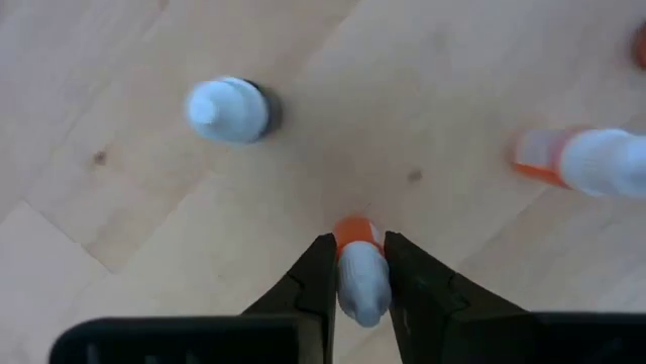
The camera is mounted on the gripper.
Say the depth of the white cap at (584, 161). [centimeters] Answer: ~8.0 cm.
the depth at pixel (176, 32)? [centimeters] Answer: ~10.3 cm.
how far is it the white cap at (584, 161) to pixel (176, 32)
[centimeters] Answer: ~12.2 cm.
